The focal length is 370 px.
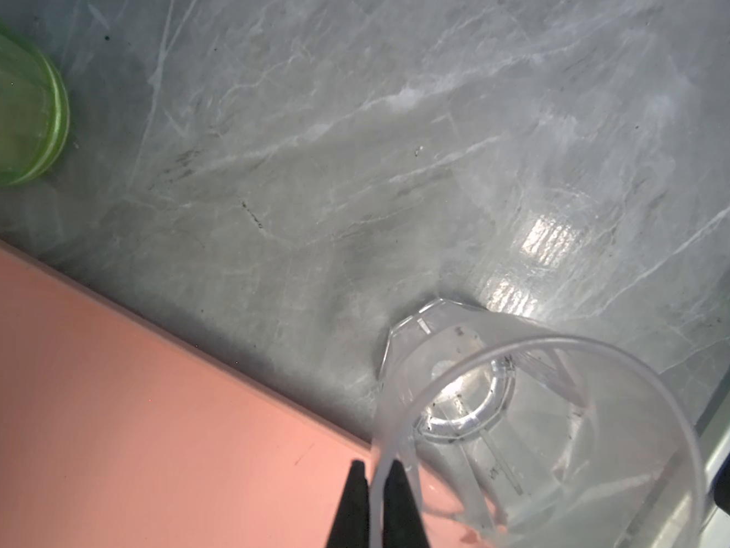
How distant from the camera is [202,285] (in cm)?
16.8

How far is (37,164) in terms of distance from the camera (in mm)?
155

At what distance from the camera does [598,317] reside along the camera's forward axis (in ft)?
0.578

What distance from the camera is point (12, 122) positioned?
0.136 m

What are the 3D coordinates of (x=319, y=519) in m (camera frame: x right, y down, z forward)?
(-0.022, 0.110, 0.180)

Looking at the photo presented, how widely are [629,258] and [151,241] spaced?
0.724 feet

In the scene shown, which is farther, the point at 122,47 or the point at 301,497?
the point at 301,497

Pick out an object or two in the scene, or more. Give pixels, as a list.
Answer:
- clear glass [519, 434]

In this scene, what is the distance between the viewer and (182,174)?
162mm

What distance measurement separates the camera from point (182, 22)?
15.5 centimetres

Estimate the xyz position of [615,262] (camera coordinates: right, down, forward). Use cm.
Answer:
(12.1, -0.5, 17.3)

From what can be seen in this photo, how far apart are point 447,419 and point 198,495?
0.121 m

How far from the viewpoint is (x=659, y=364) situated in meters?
0.180

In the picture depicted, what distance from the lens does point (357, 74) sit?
16.0cm

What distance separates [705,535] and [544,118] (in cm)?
22.5

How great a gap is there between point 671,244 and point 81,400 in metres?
0.281
